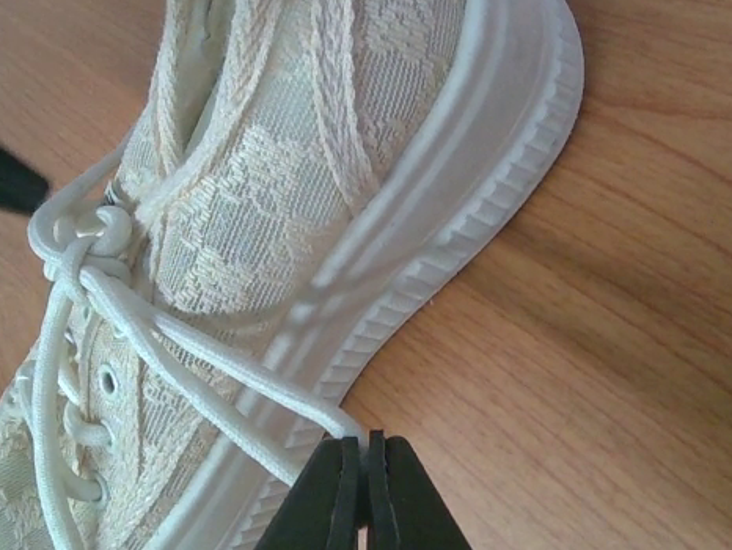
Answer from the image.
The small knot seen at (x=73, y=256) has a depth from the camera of 13 centimeters.
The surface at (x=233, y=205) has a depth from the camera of 12 centimeters.
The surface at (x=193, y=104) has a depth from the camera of 13 centimeters.
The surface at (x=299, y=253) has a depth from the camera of 12 centimeters.
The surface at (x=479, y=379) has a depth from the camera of 15 centimeters.
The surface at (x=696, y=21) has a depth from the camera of 13 centimeters.
